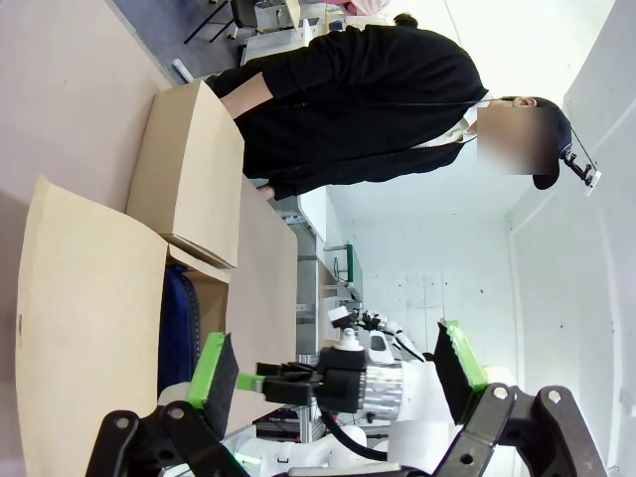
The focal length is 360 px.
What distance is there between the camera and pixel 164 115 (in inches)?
18.48

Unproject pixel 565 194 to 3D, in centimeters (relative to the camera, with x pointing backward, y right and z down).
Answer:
(-213.5, 177.3, -35.4)

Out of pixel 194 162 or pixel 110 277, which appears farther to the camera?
pixel 194 162

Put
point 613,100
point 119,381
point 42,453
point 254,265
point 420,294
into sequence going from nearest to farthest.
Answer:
point 42,453 → point 119,381 → point 254,265 → point 613,100 → point 420,294

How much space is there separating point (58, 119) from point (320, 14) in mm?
2644

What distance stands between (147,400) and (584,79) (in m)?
2.67

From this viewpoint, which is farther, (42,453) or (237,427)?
(237,427)

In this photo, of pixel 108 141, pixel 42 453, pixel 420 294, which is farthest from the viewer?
pixel 420 294

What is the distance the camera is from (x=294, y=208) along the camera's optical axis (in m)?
1.59

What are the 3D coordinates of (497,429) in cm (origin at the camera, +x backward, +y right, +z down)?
(-7.5, 4.6, 4.7)

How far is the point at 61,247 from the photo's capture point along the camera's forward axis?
237mm

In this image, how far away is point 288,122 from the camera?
0.81m

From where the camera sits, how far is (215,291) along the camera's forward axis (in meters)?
0.57

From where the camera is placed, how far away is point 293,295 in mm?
1227

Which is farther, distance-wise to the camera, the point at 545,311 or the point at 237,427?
the point at 545,311

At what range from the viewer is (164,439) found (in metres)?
0.09

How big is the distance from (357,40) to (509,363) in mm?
3242

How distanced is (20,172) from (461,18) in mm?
2284

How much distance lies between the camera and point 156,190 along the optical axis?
0.43 meters

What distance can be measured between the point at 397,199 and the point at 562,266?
159.4 cm

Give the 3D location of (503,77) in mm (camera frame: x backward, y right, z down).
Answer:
(-2090, 1289, -1160)

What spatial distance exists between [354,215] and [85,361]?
342.3 cm

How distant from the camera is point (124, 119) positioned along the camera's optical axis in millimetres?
431
